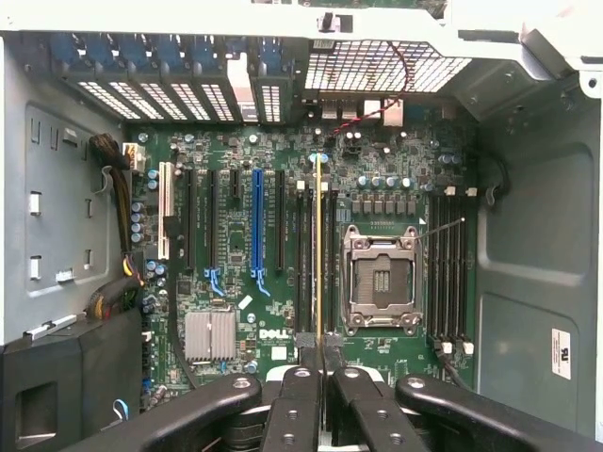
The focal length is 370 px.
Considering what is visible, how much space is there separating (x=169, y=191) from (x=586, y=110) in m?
0.306

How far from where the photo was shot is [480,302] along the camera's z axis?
34.5 centimetres

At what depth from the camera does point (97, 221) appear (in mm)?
292

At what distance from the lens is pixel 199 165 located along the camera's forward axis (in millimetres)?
340

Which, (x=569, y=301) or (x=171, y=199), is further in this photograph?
(x=171, y=199)

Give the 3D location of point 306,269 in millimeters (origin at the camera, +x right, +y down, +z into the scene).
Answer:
(6, 36, 342)

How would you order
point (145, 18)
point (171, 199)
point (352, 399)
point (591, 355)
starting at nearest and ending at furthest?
point (352, 399) < point (145, 18) < point (591, 355) < point (171, 199)

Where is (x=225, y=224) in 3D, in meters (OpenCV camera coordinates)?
(-0.069, -0.006, 0.341)

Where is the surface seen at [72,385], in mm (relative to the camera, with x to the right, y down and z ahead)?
(-136, 93, 219)

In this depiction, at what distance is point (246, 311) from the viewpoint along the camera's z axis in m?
0.342

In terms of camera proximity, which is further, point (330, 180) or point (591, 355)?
point (330, 180)

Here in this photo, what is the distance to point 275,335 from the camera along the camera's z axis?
1.124 ft

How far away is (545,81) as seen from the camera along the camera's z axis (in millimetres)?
217

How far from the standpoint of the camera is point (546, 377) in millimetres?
259

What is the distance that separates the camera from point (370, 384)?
10.6cm

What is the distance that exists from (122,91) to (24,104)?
2.59 inches

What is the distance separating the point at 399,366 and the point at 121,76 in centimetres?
32.8

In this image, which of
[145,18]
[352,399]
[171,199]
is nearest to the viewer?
[352,399]

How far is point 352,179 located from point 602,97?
0.187m

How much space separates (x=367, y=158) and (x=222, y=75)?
162mm

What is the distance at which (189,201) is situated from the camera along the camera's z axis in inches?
13.05

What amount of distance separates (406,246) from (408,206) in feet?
0.120
